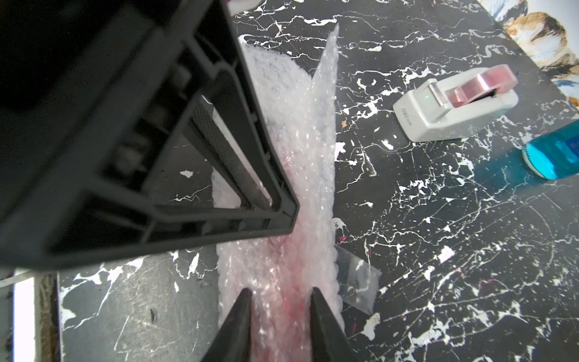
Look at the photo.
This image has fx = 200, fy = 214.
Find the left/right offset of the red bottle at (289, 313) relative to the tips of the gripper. 0.3 centimeters to the right.
